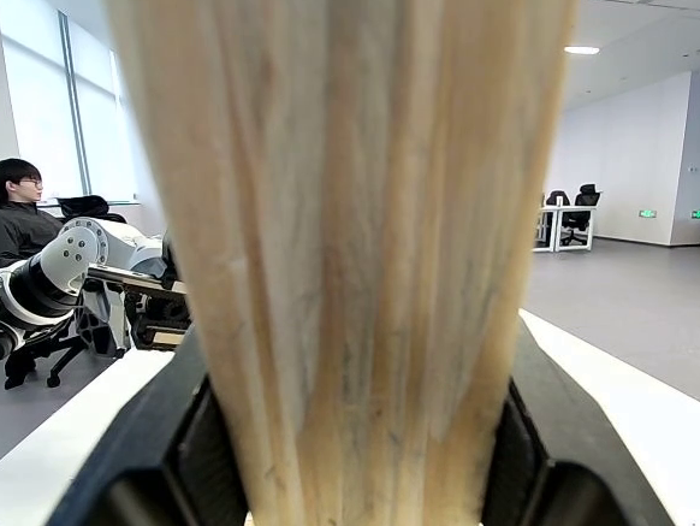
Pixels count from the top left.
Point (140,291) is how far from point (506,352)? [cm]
~25.9 centimeters
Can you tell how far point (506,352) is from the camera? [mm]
~55 millimeters
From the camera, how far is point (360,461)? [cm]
~6.3 centimeters
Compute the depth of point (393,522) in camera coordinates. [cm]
~6.7 centimeters
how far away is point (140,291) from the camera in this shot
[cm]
~25.3 centimeters
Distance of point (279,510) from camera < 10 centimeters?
Yes
